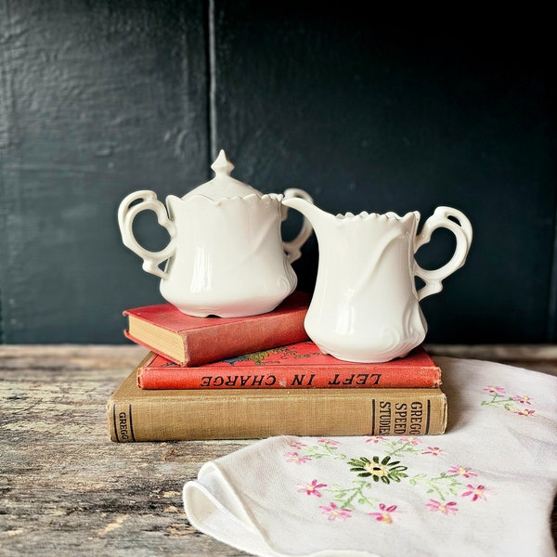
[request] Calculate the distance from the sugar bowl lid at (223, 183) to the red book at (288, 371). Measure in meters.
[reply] Roughly 0.130 m in a straight line.
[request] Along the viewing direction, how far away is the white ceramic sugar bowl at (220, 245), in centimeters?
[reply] Around 53.4 cm.
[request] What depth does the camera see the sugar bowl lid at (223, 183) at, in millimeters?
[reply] 550 mm or so.
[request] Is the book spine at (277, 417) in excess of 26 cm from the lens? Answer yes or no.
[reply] yes
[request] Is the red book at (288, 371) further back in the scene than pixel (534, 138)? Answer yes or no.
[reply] no
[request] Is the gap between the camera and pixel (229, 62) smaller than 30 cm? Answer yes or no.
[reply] no
